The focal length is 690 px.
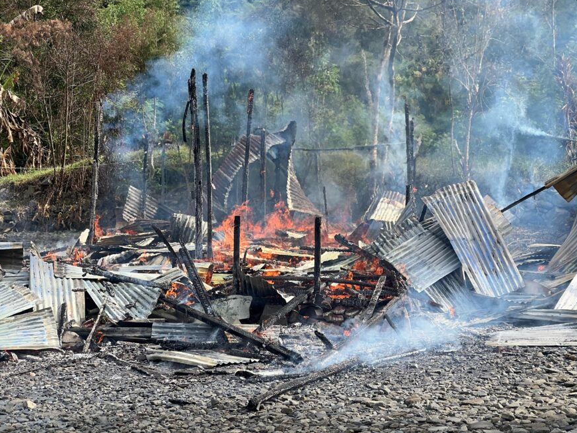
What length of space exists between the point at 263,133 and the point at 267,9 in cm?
1309

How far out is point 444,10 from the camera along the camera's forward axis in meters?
28.3

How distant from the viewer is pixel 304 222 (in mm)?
19138

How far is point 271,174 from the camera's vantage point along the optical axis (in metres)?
21.6

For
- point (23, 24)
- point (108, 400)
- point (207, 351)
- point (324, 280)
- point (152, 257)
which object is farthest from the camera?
point (23, 24)

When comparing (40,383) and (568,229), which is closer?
(40,383)

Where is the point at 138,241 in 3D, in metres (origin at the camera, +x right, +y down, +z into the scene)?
(-3.28, 0.55, 15.24)

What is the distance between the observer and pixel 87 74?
21914 millimetres

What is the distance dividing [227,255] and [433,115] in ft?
61.6

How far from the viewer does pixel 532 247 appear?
45.1ft

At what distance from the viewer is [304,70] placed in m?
28.9

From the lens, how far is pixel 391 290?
31.6 ft

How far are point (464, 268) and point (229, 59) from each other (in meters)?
19.4

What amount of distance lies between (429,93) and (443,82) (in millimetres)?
806

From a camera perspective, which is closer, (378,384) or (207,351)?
(378,384)

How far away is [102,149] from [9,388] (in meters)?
15.8

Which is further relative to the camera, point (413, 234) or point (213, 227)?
point (213, 227)

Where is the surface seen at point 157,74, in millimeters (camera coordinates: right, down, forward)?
(-4631, -5021, 24658)

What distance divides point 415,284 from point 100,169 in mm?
12777

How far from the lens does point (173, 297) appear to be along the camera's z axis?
1005 cm

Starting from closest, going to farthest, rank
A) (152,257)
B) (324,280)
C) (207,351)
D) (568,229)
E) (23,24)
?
(207,351)
(324,280)
(152,257)
(568,229)
(23,24)

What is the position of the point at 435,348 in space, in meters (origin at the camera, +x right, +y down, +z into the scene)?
(1.74, 1.56, 8.21)

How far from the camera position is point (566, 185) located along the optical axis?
10396mm
